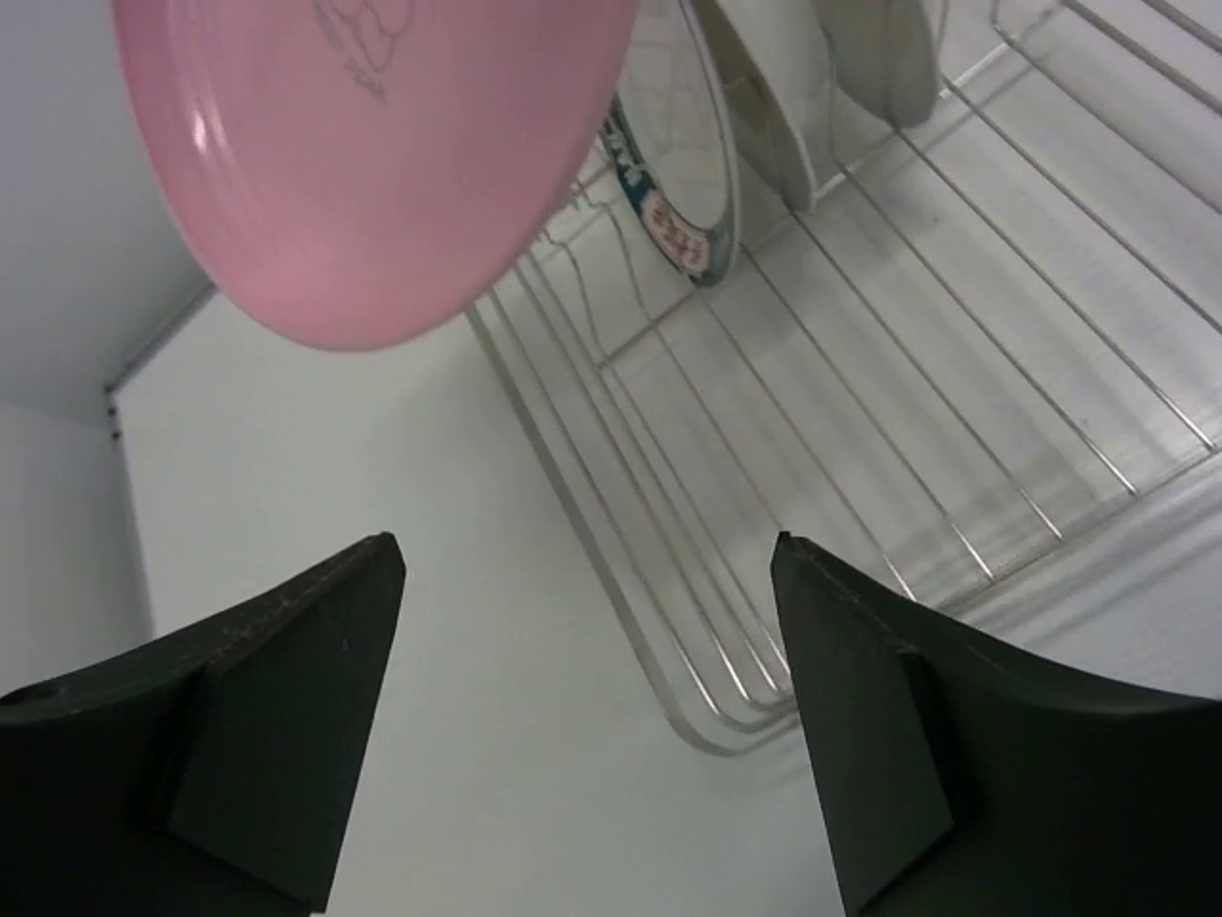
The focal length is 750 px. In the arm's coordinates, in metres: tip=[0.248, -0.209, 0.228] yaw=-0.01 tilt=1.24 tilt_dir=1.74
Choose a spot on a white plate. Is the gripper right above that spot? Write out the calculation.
White plate: at (884, 46)
Where the gripper would land: (820, 641)
Offset right in the picture ~ 0.067 m
Offset up in the picture ~ 0.225 m
Picture right, in the arm's axes = (cos(yaw), sin(yaw)) = (cos(-0.01), sin(-0.01)) = (1.000, -0.010)
Picture up, in the arm's axes = (-sin(yaw), cos(yaw)) = (0.010, 1.000)
Move = offset right * picture right + offset up * picture up = 0.067 * (1.000, -0.010) + 0.225 * (0.010, 1.000) = (0.069, 0.224) m
Goal = tip + move = (0.248, -0.209) + (0.069, 0.224) = (0.317, 0.015) m
Distance to move = sqrt(0.069**2 + 0.224**2) = 0.234 m
Lined up (within 0.02 m)? 0.234 >= 0.02, so no
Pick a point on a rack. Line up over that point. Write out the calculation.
Rack: at (948, 367)
Where the gripper would land: (820, 641)
Offset right in the picture ~ 0.070 m
Offset up in the picture ~ 0.118 m
Picture right, in the arm's axes = (cos(yaw), sin(yaw)) = (cos(-0.01), sin(-0.01)) = (1.000, -0.010)
Picture up, in the arm's axes = (-sin(yaw), cos(yaw)) = (0.010, 1.000)
Move = offset right * picture right + offset up * picture up = 0.070 * (1.000, -0.010) + 0.118 * (0.010, 1.000) = (0.071, 0.117) m
Goal = tip + move = (0.248, -0.209) + (0.071, 0.117) = (0.319, -0.092) m
Distance to move = sqrt(0.071**2 + 0.117**2) = 0.137 m
Lined up already (within 0.02 m)? 0.137 >= 0.02, so no
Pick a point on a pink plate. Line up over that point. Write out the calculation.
Pink plate: at (363, 157)
Where the gripper would land: (820, 641)
Offset right in the picture ~ -0.062 m
Offset up in the picture ~ 0.112 m
Picture right, in the arm's axes = (cos(yaw), sin(yaw)) = (cos(-0.01), sin(-0.01)) = (1.000, -0.010)
Picture up, in the arm's axes = (-sin(yaw), cos(yaw)) = (0.010, 1.000)
Move = offset right * picture right + offset up * picture up = -0.062 * (1.000, -0.010) + 0.112 * (0.010, 1.000) = (-0.061, 0.113) m
Goal = tip + move = (0.248, -0.209) + (-0.061, 0.113) = (0.187, -0.096) m
Distance to move = sqrt((-0.061)**2 + 0.113**2) = 0.128 m
Lined up already (within 0.02 m)? 0.128 >= 0.02, so no
